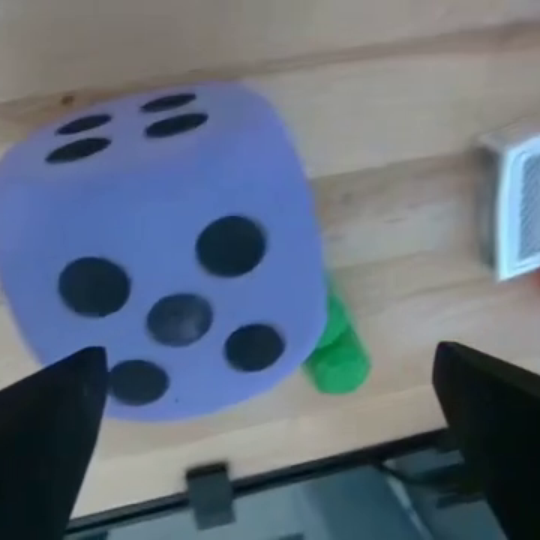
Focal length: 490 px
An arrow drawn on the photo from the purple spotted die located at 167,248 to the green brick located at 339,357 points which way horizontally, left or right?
right
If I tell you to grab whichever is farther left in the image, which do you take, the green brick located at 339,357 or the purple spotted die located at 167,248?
the purple spotted die
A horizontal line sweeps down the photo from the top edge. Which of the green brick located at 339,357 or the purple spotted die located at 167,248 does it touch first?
the purple spotted die
